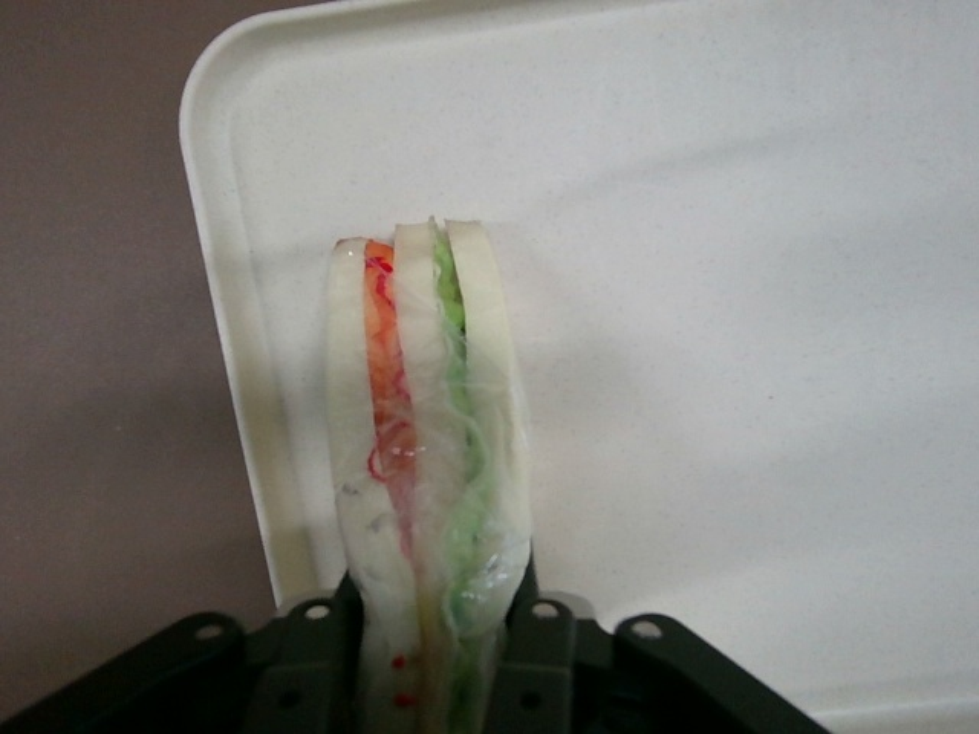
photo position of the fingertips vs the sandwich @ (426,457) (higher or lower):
lower
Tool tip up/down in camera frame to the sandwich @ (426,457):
up
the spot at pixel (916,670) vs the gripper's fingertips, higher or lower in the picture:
lower
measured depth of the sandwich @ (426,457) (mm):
128
